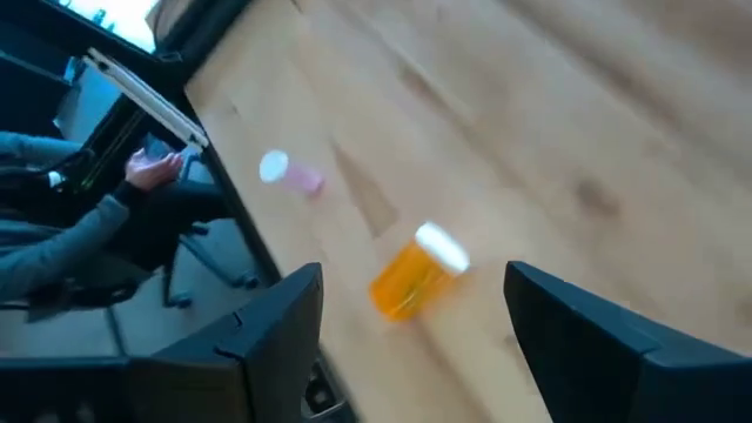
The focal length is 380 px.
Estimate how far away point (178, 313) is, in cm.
156.8
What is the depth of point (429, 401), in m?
0.292
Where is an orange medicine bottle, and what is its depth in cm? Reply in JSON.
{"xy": [429, 263], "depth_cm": 28.4}
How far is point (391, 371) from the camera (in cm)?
30.9
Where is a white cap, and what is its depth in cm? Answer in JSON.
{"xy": [275, 160], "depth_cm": 32.5}
